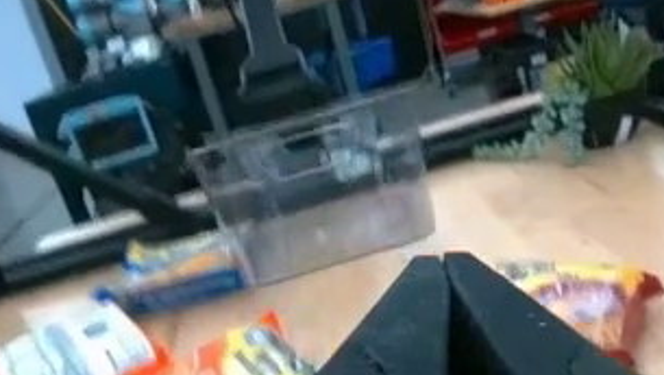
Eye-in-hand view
[request] The point at 46,369 vs the point at 149,140, which is nearer the lens?
[reply] The point at 46,369.
[request] distance from camera to the point at 210,38 (mm)?
[reply] 2865 millimeters.
[request] The point at 149,140 and the point at 238,216: distance (mm)?
[reply] 2262 millimeters.
[request] Which one is closer to the lens, the point at 192,277 or the point at 205,81, in this image?
[reply] The point at 192,277.
[request] In this picture, how far from the camera is the point at 238,216 (mm)?
[reply] 576 millimeters.
[request] The point at 556,273 is how far from the camera (mm)?
[reply] 407 millimeters.
